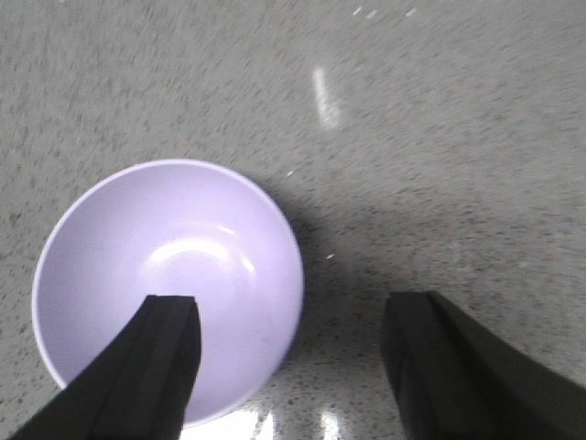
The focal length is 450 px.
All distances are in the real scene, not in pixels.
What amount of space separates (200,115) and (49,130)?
10.3 cm

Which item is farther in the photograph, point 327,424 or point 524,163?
point 524,163

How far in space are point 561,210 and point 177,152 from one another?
0.257m

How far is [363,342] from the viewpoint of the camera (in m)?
0.274

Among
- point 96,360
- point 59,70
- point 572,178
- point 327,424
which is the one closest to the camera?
point 96,360

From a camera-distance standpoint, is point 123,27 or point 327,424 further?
point 123,27

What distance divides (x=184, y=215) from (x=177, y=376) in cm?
18.9

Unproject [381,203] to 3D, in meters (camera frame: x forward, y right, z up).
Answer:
(0.299, 0.059, 0.001)

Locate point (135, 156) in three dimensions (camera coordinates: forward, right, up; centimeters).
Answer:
(30.7, -10.5, 3.3)

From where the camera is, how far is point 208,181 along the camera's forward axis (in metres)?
0.258

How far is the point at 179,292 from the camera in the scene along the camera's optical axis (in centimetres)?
27.0

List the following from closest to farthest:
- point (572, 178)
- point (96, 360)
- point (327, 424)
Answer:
point (96, 360), point (327, 424), point (572, 178)

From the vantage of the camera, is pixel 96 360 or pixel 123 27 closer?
pixel 96 360

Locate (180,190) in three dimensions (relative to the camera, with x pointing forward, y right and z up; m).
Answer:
(0.264, -0.065, 0.009)

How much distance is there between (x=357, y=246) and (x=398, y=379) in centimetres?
19.3

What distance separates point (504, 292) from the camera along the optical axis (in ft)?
0.928

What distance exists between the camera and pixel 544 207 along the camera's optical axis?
299 millimetres

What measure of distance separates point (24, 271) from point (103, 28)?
0.182 m

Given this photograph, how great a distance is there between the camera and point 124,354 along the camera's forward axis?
0.288ft

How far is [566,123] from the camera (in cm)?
31.8

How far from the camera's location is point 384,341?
11.3 cm

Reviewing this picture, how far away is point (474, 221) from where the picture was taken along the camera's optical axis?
11.67 inches

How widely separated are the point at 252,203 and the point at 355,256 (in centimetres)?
8.0
